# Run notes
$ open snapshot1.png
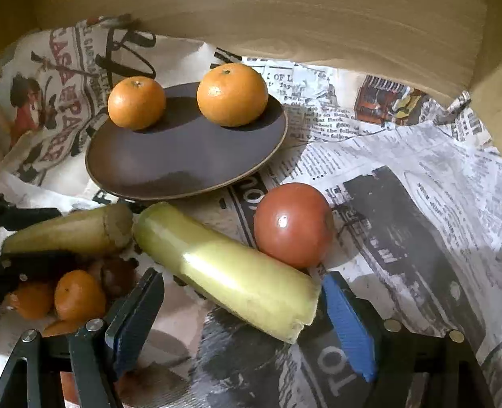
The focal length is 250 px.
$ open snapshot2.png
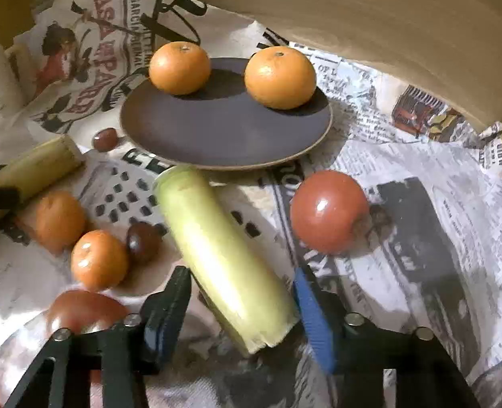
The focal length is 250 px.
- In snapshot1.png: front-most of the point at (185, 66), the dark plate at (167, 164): The dark plate at (167, 164).
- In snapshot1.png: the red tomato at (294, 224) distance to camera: 4.8 inches.
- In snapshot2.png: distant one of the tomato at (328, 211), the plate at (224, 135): The plate.
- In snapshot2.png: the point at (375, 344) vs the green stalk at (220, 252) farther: The green stalk at (220, 252).
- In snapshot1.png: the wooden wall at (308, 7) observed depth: 9.1 inches.
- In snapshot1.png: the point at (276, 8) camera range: 9.5 inches.
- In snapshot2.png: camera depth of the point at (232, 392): 3.6 inches.
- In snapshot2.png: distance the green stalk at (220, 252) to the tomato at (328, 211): 2.3 inches.
